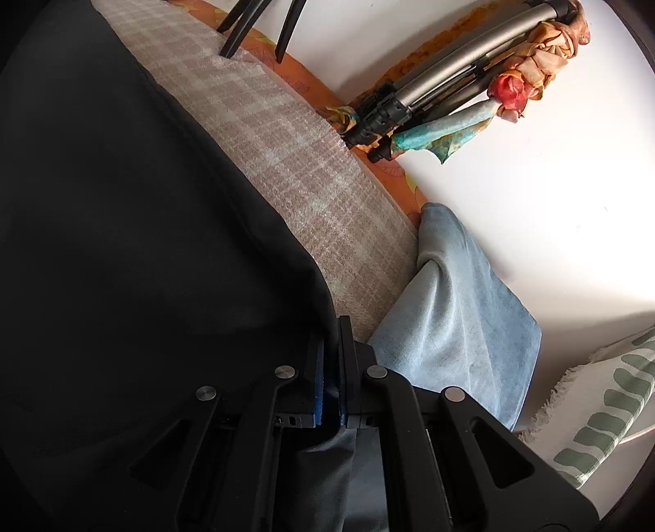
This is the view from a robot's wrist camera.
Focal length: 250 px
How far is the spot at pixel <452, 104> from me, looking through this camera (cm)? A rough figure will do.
Roughly 17 cm.

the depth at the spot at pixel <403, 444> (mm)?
Roughly 46 mm.

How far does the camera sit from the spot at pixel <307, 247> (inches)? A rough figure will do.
Roughly 6 in.

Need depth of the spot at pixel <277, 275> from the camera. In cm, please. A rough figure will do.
Roughly 14 cm.

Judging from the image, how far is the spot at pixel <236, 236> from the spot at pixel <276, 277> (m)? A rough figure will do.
Roughly 0.03 m.

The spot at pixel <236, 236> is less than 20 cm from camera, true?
Yes.

